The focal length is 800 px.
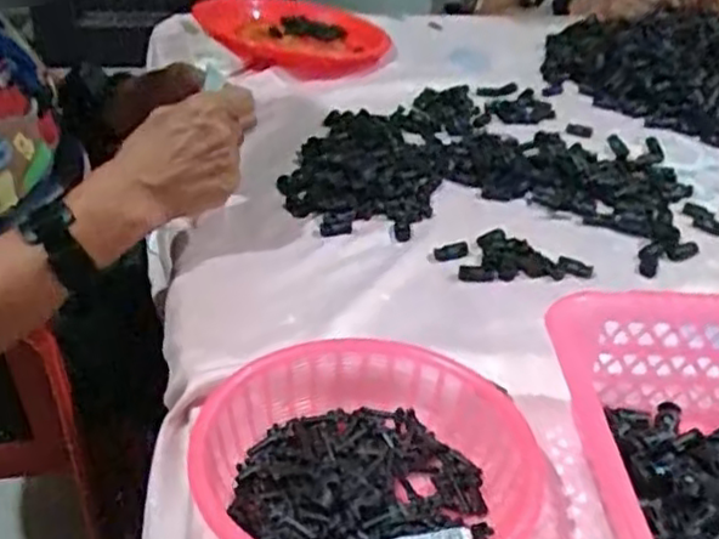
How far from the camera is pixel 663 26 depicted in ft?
3.63

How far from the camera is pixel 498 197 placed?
74.7 centimetres

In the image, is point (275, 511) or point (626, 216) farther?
point (626, 216)

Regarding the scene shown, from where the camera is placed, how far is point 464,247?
0.66m

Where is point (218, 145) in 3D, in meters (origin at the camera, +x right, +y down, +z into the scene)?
(-0.105, -0.092, 0.587)

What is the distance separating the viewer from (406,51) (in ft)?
3.57

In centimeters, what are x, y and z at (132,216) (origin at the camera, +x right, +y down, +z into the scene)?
(-16.0, -3.7, 55.7)

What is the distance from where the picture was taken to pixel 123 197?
0.57 m

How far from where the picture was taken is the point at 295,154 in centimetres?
78.7

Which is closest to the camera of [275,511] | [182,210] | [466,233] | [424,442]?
[275,511]

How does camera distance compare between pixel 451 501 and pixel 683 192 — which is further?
pixel 683 192

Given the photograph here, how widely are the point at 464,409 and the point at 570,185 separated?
14.74 inches

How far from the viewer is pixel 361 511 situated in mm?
405

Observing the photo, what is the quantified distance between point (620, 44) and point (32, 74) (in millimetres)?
738

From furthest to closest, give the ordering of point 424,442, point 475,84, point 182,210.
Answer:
1. point 475,84
2. point 182,210
3. point 424,442

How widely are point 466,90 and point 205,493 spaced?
725 mm

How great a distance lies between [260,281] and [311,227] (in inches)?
3.53

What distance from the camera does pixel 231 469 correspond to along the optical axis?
421 mm

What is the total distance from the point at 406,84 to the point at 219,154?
16.93 inches

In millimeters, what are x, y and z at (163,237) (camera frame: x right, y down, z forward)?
(-171, -28, 686)

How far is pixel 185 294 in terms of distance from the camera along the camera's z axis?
58.9 centimetres

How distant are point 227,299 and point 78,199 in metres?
0.13

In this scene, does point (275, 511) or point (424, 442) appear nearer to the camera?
point (275, 511)
